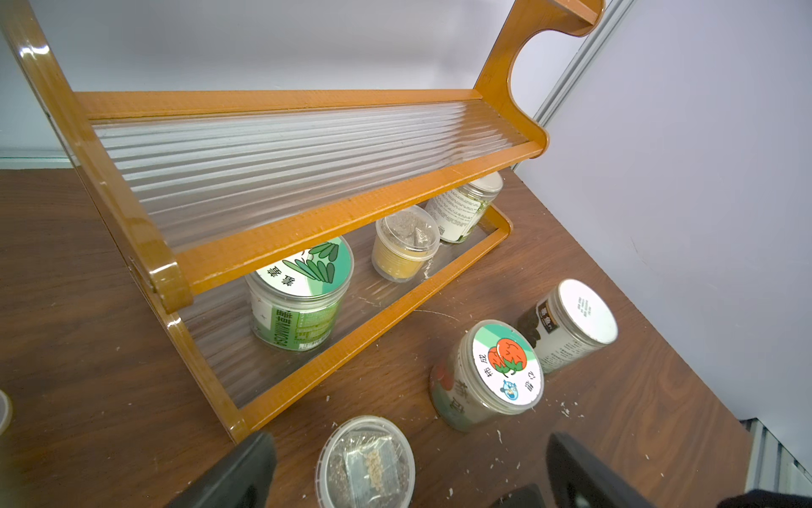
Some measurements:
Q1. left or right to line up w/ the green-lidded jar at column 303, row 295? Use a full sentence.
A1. Compared with the jaws, the green-lidded jar at column 303, row 295 is off to the left.

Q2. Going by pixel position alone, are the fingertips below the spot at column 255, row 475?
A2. No.

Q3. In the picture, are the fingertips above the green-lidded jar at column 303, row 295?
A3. No.

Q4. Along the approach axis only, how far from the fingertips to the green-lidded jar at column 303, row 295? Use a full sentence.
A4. Along the tool axis, the green-lidded jar at column 303, row 295 sits beyond the tool tip by 120 millimetres.

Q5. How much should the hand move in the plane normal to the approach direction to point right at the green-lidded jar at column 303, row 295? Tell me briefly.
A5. You'd move 77 millimetres to the left and 24 millimetres down.

